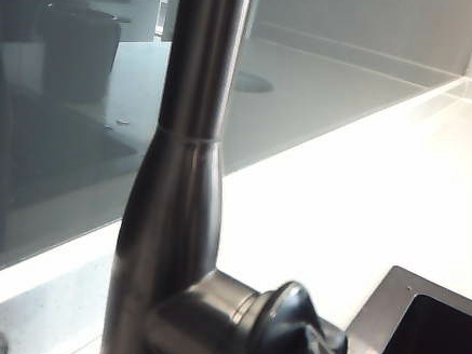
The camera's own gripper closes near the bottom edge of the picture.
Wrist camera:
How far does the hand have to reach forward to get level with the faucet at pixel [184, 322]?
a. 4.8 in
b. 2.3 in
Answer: b
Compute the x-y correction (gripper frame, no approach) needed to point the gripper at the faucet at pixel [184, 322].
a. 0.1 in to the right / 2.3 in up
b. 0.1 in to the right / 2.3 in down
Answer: b
